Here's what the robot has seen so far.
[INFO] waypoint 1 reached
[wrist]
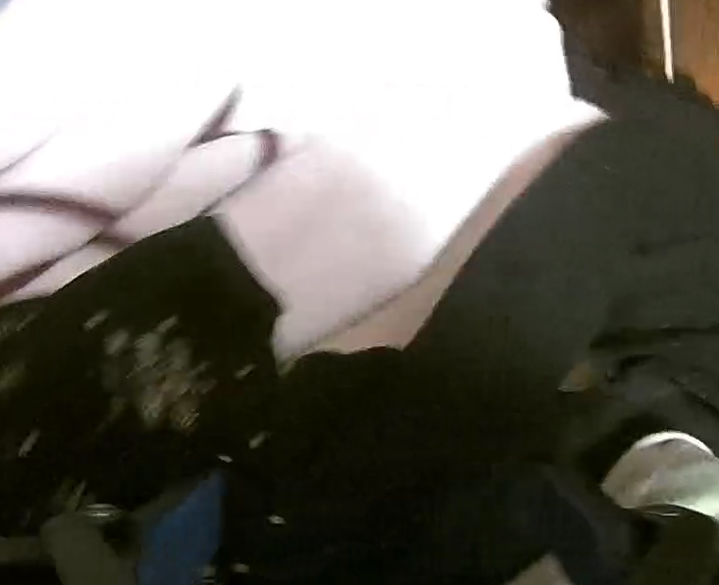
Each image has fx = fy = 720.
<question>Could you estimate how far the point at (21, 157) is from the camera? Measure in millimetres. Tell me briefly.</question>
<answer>About 171 millimeters.</answer>
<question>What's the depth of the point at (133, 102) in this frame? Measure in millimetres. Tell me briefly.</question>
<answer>Somewhere near 181 millimeters.</answer>
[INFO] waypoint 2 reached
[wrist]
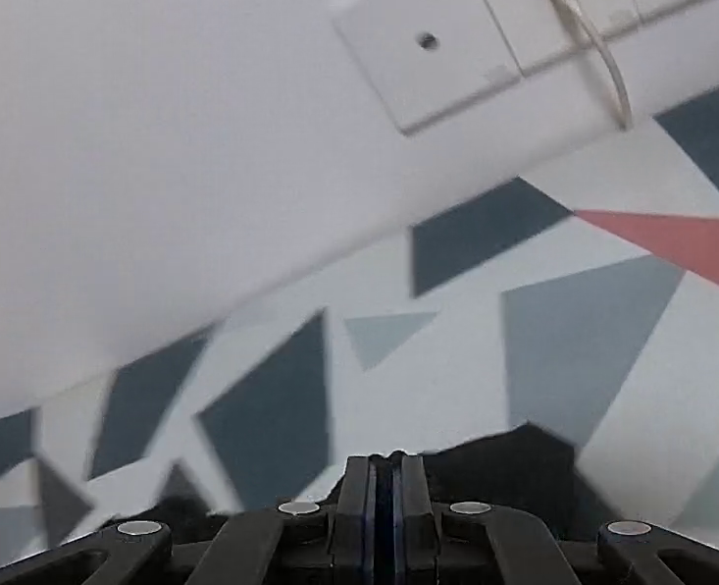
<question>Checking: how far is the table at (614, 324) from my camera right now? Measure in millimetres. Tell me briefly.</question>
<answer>Somewhere near 350 millimeters.</answer>
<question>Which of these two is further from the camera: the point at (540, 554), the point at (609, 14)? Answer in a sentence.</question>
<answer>The more distant is the point at (609, 14).</answer>
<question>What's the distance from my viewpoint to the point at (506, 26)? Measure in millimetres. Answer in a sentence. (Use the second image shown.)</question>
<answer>It's 425 millimeters away.</answer>
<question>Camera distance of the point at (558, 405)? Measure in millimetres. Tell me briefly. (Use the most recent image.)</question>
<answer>Roughly 334 millimeters from the viewpoint.</answer>
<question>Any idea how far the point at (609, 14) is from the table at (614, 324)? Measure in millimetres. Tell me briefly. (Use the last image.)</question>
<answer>About 202 millimeters.</answer>
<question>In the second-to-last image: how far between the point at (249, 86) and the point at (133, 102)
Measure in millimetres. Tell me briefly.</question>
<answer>Around 32 millimeters.</answer>
